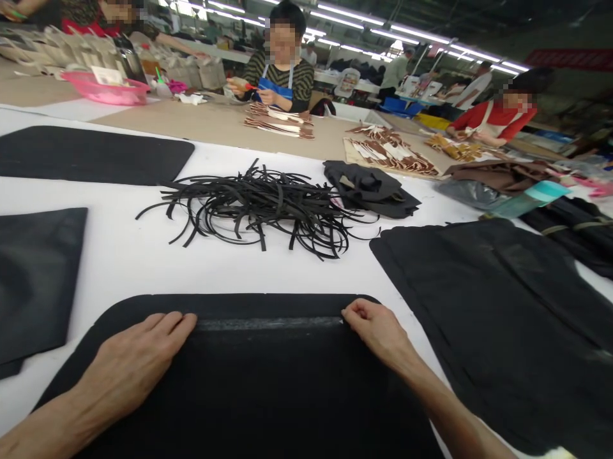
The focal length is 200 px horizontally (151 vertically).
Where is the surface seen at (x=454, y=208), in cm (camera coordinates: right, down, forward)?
(55.5, -11.0, 75.0)

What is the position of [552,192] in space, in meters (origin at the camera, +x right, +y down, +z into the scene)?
(0.707, -0.143, 0.575)

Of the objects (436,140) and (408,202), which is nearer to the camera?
(408,202)

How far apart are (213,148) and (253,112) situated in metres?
0.603

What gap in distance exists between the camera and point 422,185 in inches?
32.50

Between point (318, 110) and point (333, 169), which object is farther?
point (318, 110)

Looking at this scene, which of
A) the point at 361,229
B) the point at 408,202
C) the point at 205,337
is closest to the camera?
the point at 205,337

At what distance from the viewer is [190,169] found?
0.548 metres

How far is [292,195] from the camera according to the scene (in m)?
0.448

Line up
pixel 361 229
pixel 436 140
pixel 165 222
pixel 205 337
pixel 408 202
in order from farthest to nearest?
pixel 436 140
pixel 408 202
pixel 361 229
pixel 165 222
pixel 205 337

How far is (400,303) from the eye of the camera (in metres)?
0.391

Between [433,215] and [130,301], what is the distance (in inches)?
32.14

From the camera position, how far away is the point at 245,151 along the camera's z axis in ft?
2.269

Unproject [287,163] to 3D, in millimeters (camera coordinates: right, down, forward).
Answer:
(-69, -321, 701)

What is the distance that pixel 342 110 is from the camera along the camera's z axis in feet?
5.970

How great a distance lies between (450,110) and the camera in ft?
16.616

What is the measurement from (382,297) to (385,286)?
31 millimetres

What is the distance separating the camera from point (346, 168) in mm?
724

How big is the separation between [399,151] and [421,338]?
1003 millimetres

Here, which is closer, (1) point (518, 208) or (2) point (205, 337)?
(2) point (205, 337)

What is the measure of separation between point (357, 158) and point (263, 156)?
43.4cm

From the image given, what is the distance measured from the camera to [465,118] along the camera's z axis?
1499mm

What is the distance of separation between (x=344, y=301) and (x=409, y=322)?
124mm
